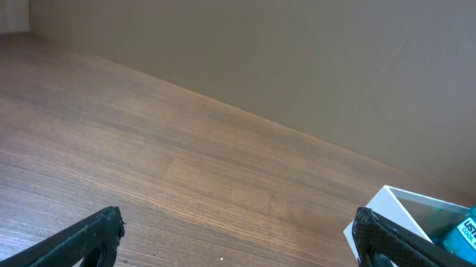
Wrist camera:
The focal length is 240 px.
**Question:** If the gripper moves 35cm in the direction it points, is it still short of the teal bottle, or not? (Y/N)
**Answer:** N

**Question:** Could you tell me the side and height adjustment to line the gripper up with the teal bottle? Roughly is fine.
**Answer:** right: 32cm; down: 22cm

